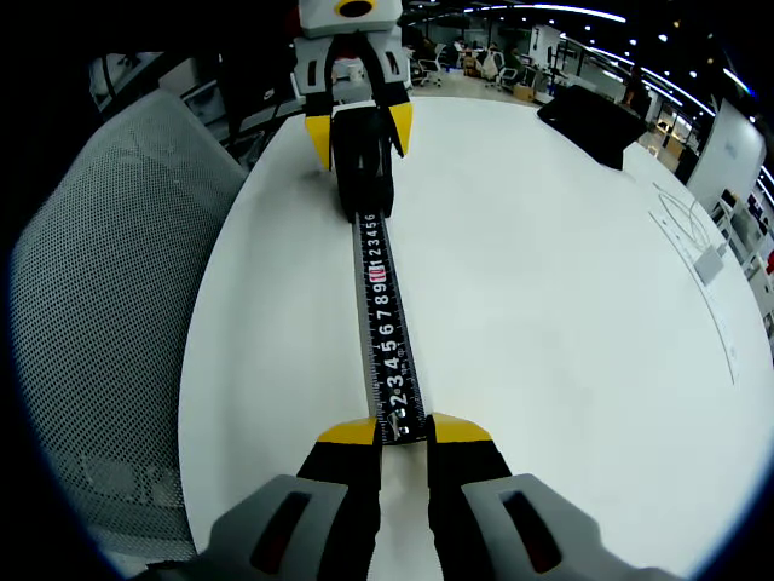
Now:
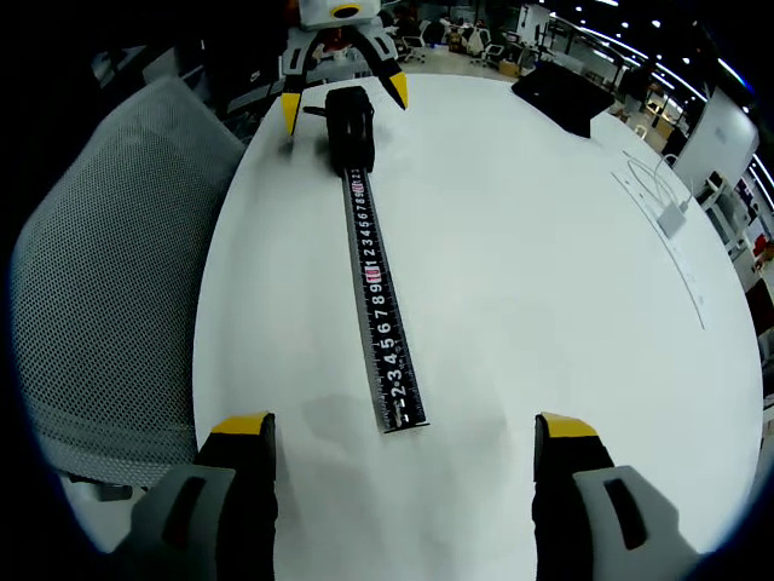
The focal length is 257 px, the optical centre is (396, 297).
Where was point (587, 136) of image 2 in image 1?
[618, 168]
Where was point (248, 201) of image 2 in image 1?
[244, 237]
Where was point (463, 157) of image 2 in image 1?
[494, 195]
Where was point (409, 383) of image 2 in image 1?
moved
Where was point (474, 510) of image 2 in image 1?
out of view
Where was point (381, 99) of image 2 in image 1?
hidden
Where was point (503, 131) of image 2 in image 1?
[534, 162]
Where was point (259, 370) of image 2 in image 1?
[249, 453]
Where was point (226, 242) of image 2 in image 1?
[217, 287]
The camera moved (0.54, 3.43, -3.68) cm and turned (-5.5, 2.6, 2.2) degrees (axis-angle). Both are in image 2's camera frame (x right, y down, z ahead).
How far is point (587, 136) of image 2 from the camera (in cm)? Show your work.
Same point in image 1: (618, 168)
Lens distortion: too large to triangulate
Depth by eye ≈ 33.4 cm
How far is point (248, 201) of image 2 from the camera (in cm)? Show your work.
Same point in image 1: (244, 237)
Lens distortion: too large to triangulate
Depth by eye ≈ 23.2 cm
